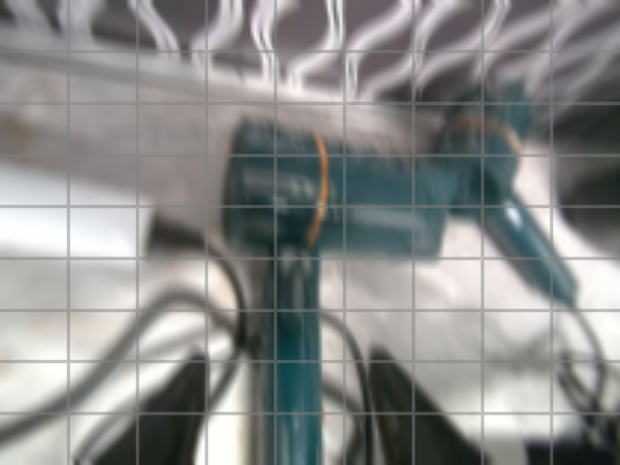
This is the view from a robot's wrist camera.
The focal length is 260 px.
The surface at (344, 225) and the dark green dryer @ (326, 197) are 1.8 centimetres apart.
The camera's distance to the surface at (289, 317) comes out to 13.6 centimetres.
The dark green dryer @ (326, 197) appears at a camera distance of 14.0 centimetres.
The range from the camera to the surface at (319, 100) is 23.1 centimetres.
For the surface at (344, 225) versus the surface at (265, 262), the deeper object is the surface at (265, 262).
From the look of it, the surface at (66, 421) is 11.8 centimetres from the camera.
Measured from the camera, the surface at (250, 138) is 13.1 centimetres away.
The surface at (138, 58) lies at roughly 17.1 centimetres from the camera.
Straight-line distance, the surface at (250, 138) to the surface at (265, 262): 7.5 centimetres.
